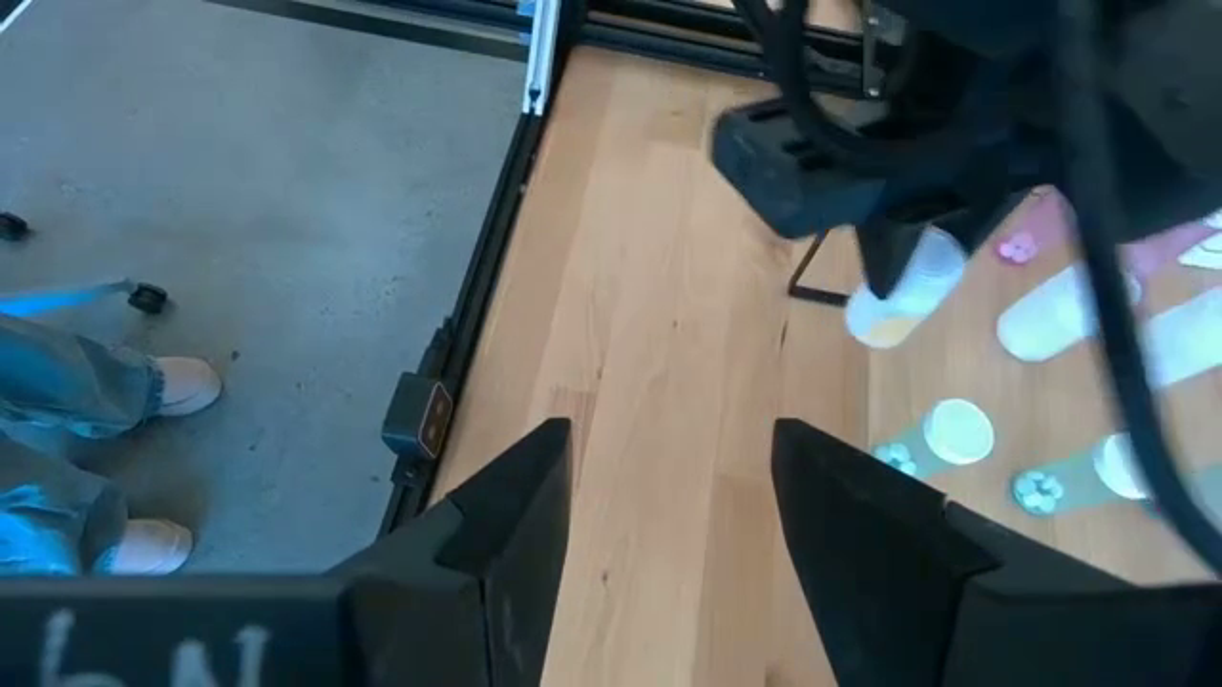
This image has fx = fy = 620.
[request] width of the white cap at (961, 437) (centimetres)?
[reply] 2.8 cm.
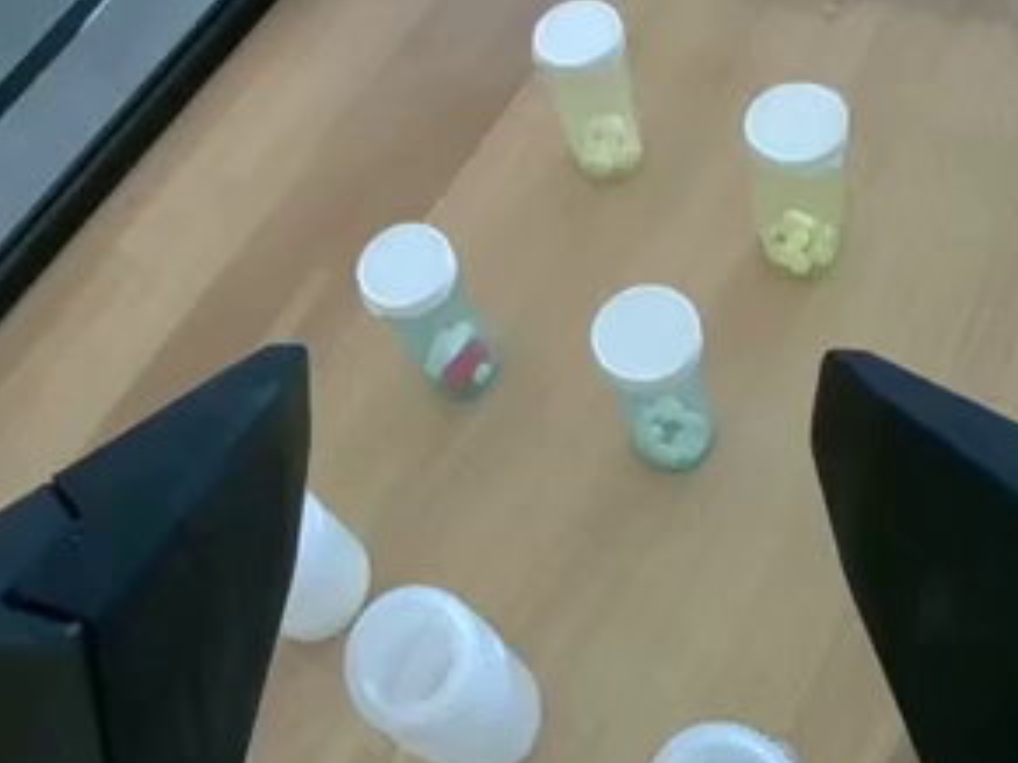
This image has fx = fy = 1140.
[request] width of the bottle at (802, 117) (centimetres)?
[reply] 2.3 cm.
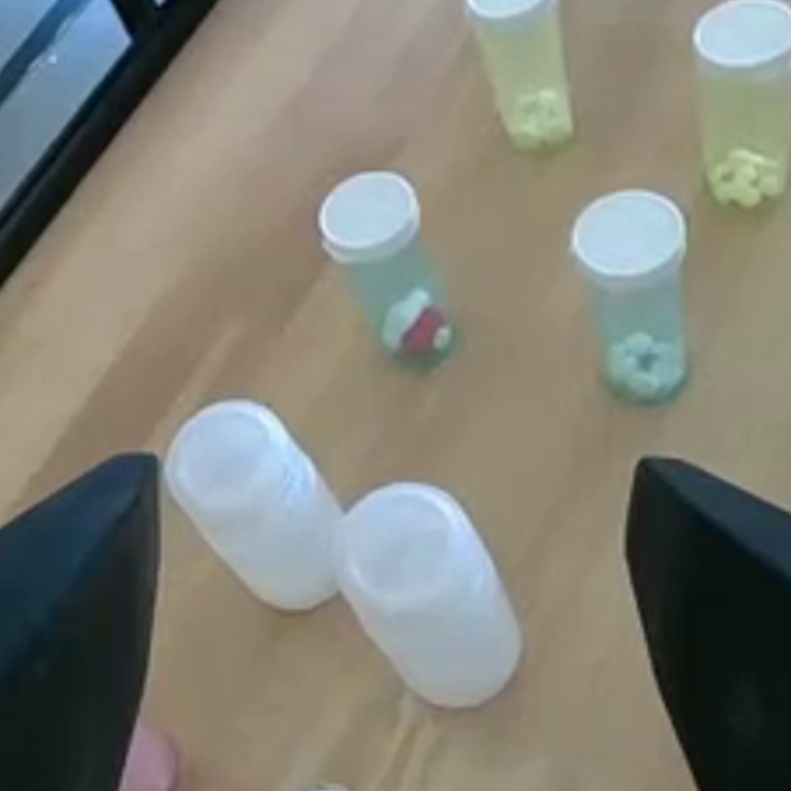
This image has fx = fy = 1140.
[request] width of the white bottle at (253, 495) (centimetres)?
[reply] 3.0 cm.
